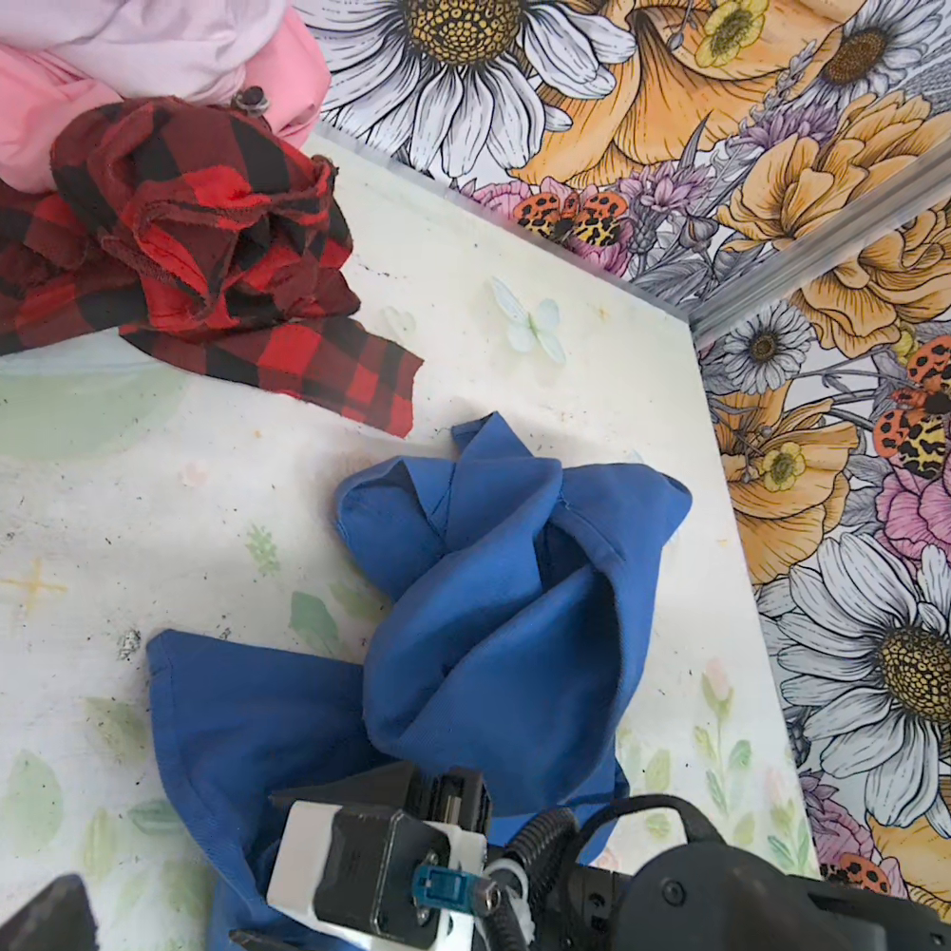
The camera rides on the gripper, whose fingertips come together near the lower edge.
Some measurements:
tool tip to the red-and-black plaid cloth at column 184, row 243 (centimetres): 30.6
